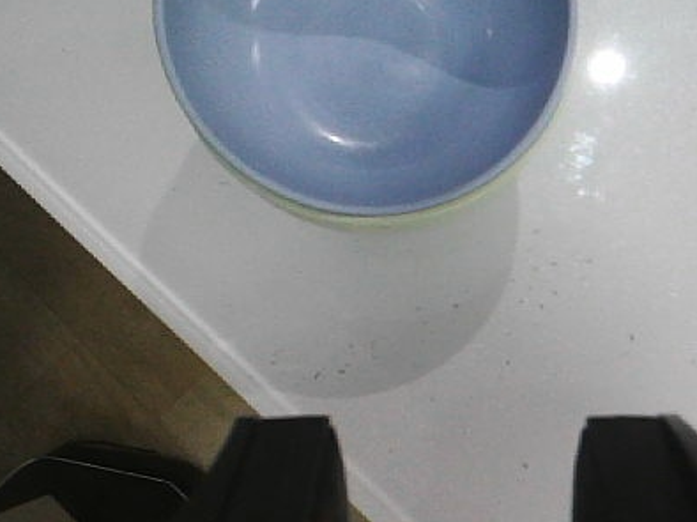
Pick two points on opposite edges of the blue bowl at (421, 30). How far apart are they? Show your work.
Actual span: about 13.4 cm
Edges: (156, 30), (568, 30)
Span in pixels = 568 - 156 = 412 px
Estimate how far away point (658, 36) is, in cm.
36.6
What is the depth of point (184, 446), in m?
0.984
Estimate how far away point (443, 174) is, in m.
0.308
